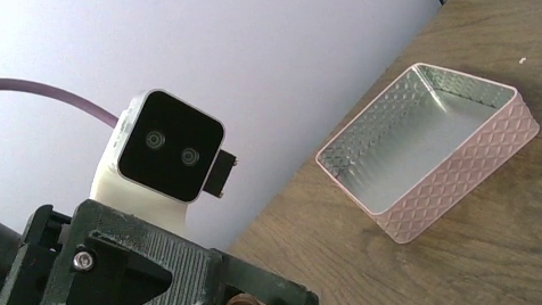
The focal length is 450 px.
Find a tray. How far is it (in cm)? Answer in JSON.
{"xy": [442, 126], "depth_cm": 51.2}
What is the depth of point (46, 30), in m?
0.585
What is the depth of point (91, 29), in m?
0.602
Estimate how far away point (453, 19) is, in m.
0.634
